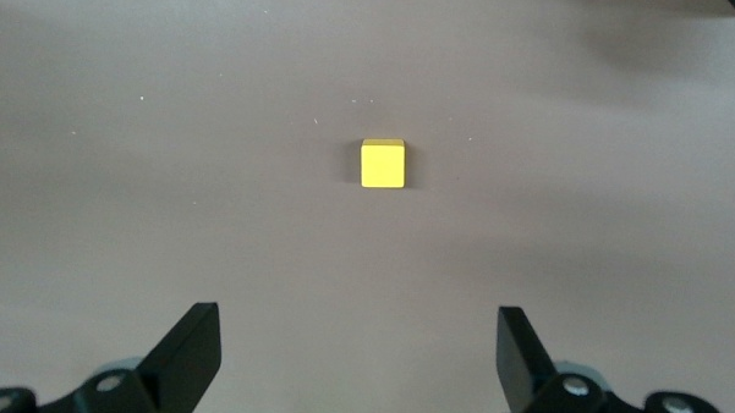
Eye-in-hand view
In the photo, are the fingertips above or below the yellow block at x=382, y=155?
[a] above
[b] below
b
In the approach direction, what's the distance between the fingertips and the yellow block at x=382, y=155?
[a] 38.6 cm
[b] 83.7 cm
a
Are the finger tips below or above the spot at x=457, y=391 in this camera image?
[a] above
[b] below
a
